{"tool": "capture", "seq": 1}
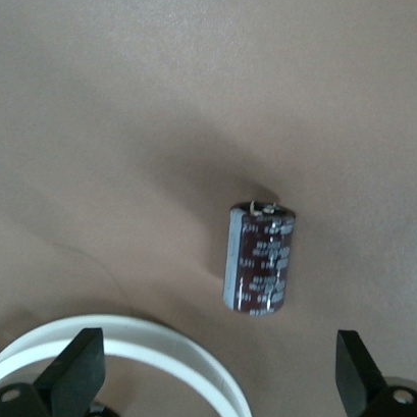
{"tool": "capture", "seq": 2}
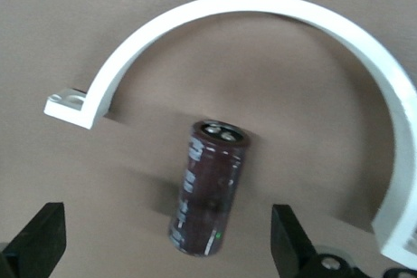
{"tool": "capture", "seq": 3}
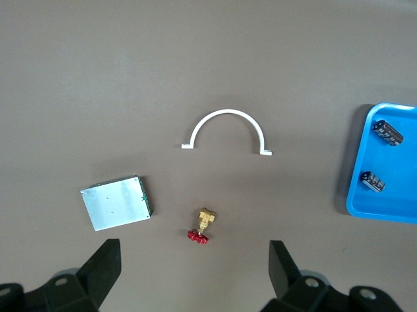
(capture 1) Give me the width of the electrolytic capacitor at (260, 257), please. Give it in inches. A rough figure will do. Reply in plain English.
Best guess: 1 inch.
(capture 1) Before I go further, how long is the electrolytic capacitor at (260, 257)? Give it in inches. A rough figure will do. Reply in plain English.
Approximately 2 inches.
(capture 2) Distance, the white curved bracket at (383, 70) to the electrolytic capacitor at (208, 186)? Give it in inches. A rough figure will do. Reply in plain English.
approx 4 inches
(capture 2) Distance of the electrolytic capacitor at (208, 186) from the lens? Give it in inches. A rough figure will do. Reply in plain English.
It's 7 inches away.
